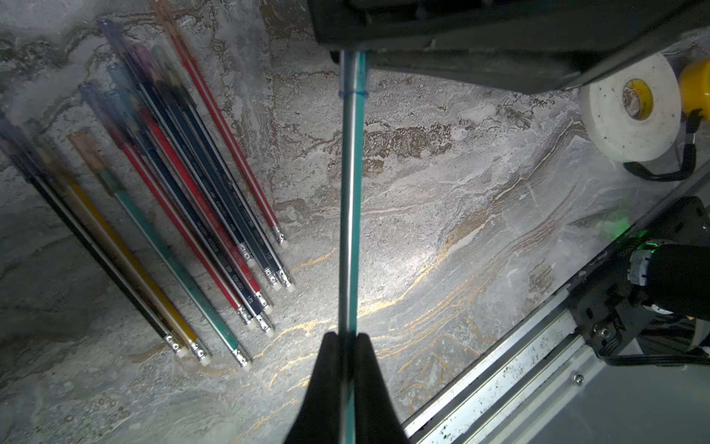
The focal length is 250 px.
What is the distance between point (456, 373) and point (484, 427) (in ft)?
0.184

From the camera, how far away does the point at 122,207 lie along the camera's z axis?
0.587 feet

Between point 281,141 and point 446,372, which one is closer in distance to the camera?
point 281,141

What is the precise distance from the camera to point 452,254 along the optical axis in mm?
228

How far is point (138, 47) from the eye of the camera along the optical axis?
18.5 cm

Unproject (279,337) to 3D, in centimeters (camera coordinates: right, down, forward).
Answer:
(-5.7, 9.5, 19.9)

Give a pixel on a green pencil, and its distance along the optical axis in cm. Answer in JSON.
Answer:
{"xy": [348, 215], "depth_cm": 8.9}

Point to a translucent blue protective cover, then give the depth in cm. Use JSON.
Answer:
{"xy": [352, 73], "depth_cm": 8.0}

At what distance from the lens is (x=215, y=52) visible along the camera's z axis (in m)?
0.195

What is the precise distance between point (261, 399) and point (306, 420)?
174 millimetres

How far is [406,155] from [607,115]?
21.7 cm

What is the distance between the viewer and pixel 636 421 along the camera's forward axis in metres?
0.252

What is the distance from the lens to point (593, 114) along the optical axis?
249 mm

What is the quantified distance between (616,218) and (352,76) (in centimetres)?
34.1

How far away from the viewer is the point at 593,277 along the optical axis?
0.824ft

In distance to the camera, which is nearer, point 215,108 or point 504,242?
point 215,108

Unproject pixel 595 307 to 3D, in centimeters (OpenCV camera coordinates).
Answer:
(24.1, 8.9, 24.3)

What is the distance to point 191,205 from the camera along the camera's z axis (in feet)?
0.622
